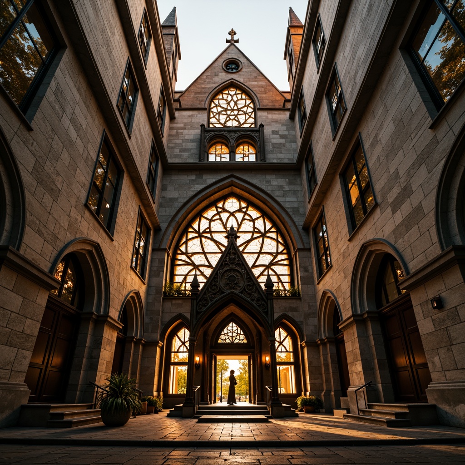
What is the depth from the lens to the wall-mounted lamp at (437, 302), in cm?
623.0
